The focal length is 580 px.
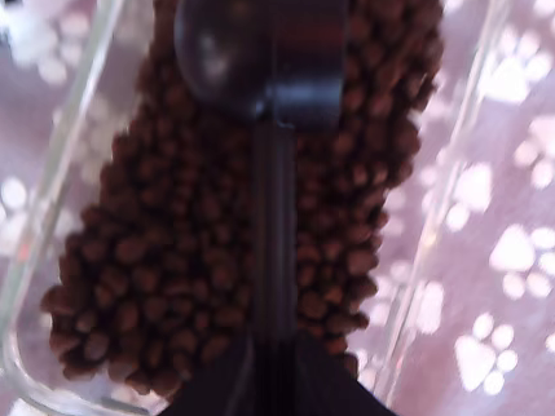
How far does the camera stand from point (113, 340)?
17.7cm

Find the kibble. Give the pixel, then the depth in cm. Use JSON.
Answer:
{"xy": [216, 237], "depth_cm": 19.8}

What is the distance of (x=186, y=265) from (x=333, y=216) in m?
0.053

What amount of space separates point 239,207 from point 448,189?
0.332ft

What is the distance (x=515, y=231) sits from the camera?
0.844 feet

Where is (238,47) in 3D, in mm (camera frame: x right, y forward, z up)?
(-8, 122, 33)

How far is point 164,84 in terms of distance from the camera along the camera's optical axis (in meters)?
0.208

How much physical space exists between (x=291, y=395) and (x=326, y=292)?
0.082 meters

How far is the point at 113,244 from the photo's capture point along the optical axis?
186 mm

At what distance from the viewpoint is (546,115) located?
25.9 cm

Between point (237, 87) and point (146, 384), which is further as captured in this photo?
point (146, 384)

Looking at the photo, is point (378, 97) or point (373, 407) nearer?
point (373, 407)

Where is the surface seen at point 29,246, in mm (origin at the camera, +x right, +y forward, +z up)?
(-98, 228, -15)

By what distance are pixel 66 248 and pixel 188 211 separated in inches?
1.61

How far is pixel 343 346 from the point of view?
0.640ft

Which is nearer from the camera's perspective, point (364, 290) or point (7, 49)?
point (364, 290)

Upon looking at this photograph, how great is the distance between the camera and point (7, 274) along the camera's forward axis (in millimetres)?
227

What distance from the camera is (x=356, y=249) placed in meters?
0.202
